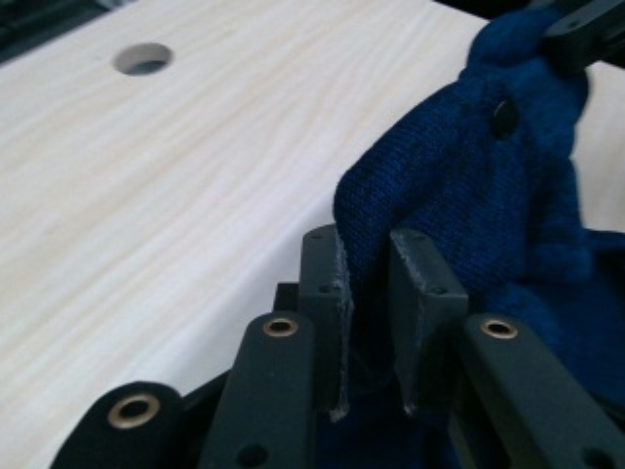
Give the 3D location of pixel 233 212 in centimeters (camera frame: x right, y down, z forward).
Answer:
(-5.1, -1.4, 27.7)

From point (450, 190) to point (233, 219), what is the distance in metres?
0.19

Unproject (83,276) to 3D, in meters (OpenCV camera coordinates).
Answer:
(-0.133, 0.024, 0.249)

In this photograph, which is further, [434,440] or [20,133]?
[20,133]

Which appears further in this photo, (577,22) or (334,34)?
(334,34)

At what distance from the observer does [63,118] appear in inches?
12.93

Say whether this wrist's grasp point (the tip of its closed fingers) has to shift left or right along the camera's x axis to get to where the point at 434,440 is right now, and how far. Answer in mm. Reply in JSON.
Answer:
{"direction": "right", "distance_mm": 40}

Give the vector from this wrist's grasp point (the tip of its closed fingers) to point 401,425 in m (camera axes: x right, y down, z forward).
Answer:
(0.026, 0.078, 0.074)

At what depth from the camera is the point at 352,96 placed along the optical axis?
0.34m

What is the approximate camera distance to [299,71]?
1.196ft

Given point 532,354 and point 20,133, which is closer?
point 532,354

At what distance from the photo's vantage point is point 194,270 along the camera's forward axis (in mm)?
251

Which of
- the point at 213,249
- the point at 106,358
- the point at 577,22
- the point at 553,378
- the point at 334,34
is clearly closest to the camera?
the point at 553,378

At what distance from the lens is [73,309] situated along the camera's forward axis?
0.24m

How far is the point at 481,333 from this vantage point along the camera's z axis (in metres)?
0.07

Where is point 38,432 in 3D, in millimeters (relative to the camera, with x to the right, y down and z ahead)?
(-129, 93, 202)

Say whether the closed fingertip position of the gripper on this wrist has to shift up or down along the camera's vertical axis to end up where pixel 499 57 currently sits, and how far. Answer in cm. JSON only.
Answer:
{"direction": "up", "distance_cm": 7.7}

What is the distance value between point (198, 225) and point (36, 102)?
0.617 feet

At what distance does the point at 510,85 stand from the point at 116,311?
22.3 cm

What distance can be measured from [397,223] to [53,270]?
231mm

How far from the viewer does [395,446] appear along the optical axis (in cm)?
18.1

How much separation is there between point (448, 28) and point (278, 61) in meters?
0.17

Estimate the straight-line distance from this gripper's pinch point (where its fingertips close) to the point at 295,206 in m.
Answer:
0.17

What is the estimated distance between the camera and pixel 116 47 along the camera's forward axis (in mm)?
383

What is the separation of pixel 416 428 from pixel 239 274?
0.415ft

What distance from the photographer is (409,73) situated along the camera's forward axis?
364mm

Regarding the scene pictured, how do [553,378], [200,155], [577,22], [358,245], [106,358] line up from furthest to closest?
1. [200,155]
2. [106,358]
3. [577,22]
4. [358,245]
5. [553,378]
